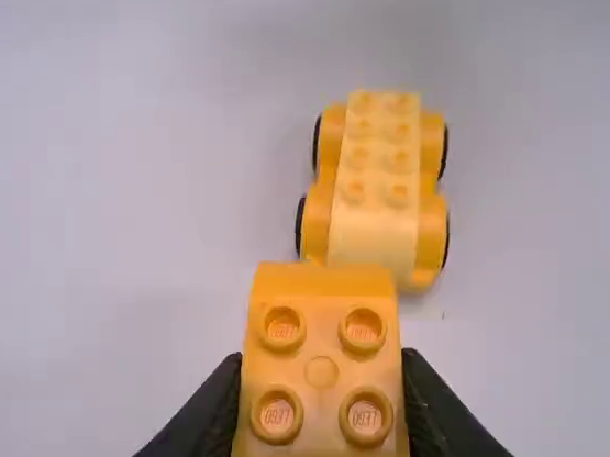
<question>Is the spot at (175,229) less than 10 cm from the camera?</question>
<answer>no</answer>
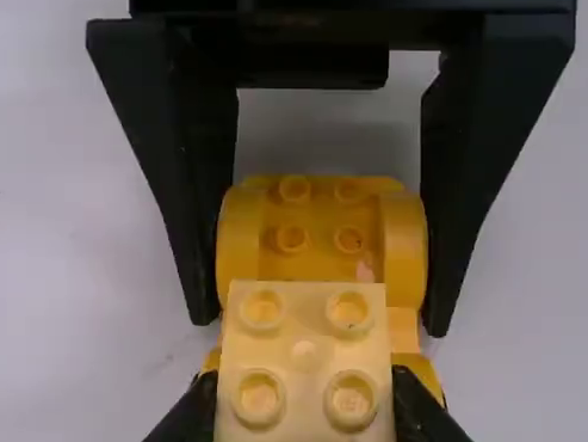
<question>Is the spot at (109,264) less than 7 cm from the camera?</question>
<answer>no</answer>
